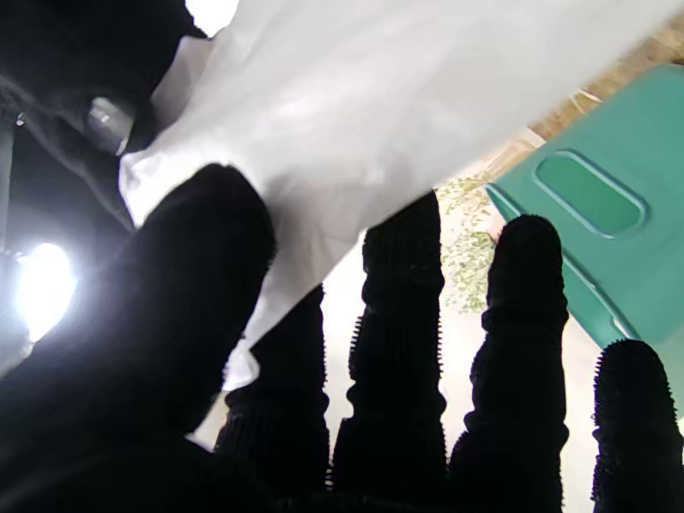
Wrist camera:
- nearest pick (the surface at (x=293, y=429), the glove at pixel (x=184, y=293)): the glove at pixel (x=184, y=293)
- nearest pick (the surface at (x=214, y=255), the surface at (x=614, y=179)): the surface at (x=214, y=255)
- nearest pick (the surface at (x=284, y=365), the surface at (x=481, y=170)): the surface at (x=284, y=365)
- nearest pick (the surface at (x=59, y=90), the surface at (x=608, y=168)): the surface at (x=59, y=90)
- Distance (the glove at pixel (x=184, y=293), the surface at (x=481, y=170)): 0.80 m
